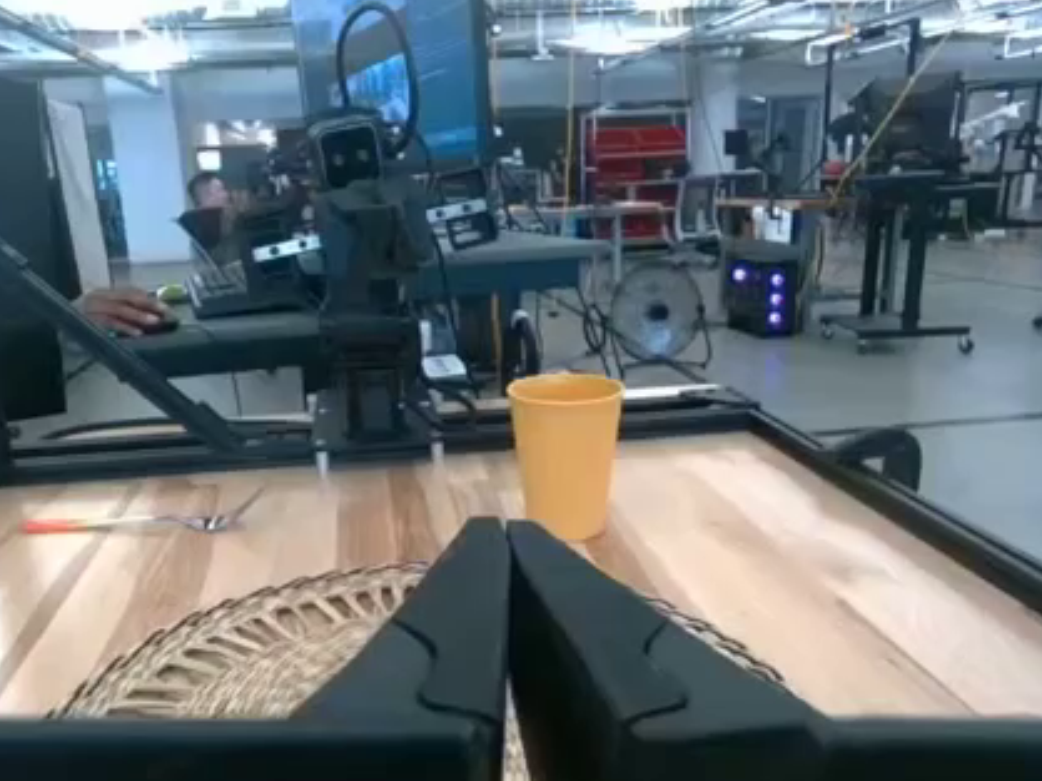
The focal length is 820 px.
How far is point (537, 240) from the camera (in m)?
1.289
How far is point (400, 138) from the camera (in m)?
0.648
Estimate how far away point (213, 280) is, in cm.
135.5
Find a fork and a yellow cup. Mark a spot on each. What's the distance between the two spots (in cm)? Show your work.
Fork: at (203, 522), depth: about 64.1 cm
Yellow cup: at (572, 470), depth: about 55.8 cm
Gap across the image: about 27.9 cm
Depth gap = 64.1 - 55.8 = 8.3 cm
Straight-line distance = sqrt(gap across the image^2 + depth gap^2) = sqrt(27.9^2 + 8.3^2) = 29.1 cm
